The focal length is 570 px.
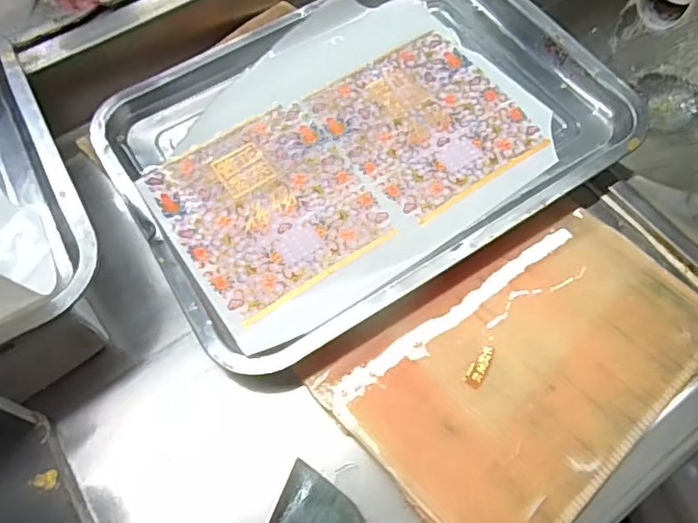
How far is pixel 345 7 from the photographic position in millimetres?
485

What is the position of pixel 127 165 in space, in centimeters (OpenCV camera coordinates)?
(-15.7, -6.9, 41.7)

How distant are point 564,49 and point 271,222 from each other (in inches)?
10.36

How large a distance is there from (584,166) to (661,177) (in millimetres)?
217

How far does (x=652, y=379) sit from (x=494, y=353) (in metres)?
0.095

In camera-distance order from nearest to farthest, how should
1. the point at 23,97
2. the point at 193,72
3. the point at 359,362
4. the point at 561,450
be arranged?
the point at 561,450 → the point at 359,362 → the point at 23,97 → the point at 193,72

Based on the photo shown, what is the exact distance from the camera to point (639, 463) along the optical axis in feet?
1.068

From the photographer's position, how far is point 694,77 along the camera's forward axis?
567mm

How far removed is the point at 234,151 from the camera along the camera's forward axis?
43.3 centimetres

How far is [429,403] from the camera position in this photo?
337 millimetres

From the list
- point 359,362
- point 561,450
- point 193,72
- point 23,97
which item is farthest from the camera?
point 193,72

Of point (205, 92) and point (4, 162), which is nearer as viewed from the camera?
point (4, 162)

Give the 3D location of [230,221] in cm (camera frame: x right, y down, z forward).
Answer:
(-8.3, -2.8, 40.5)

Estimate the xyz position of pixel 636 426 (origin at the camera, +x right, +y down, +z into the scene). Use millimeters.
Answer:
(166, 96, 323)

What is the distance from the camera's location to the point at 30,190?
374 mm

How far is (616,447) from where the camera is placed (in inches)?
12.53

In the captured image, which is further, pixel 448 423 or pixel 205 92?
pixel 205 92

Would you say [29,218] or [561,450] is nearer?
[561,450]

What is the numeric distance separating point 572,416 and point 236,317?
0.210m

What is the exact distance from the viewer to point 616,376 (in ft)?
1.112

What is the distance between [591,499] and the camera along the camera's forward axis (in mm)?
307

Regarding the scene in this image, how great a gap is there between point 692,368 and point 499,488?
0.142 meters

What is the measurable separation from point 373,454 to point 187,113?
29.6 cm
